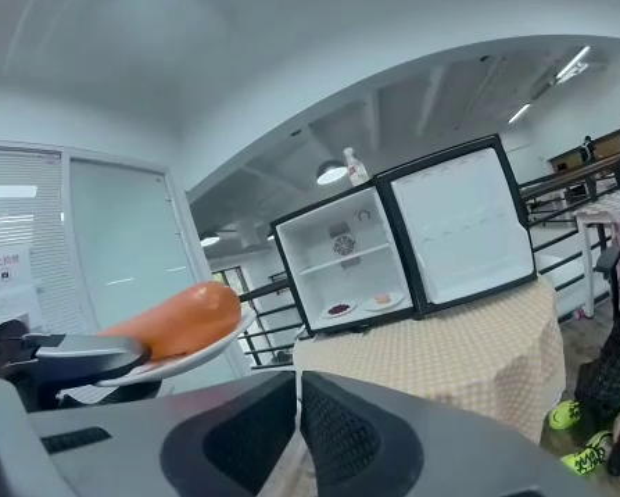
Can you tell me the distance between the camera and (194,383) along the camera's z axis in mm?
1292

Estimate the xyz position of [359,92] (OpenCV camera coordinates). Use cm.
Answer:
(39.9, -123.7, 147.2)

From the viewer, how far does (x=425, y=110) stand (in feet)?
10.18

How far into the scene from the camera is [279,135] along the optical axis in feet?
5.64

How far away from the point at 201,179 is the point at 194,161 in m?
0.24

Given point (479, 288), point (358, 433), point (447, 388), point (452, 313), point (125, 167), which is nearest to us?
point (358, 433)

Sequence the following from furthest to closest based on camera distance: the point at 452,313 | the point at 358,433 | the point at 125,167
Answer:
1. the point at 125,167
2. the point at 452,313
3. the point at 358,433

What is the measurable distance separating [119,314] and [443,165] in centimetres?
180.9

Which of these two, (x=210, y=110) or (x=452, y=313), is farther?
(x=210, y=110)

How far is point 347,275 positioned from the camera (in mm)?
928

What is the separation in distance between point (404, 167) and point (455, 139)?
4.35 metres

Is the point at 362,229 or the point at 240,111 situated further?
the point at 240,111

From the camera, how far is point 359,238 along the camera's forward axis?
0.90m

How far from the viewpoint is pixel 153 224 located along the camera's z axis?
59.23 inches

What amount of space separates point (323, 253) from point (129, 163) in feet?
5.82

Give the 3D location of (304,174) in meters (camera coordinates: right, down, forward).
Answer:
(-0.105, -1.510, 4.194)

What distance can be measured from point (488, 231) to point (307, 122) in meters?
1.62

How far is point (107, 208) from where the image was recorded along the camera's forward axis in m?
1.15

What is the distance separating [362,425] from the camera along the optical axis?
0.189 ft

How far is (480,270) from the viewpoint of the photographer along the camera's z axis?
52.2 centimetres

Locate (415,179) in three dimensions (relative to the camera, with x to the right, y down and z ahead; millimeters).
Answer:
(312, -208, 587)

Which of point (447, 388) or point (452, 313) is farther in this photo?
point (452, 313)

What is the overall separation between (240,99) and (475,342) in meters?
2.32
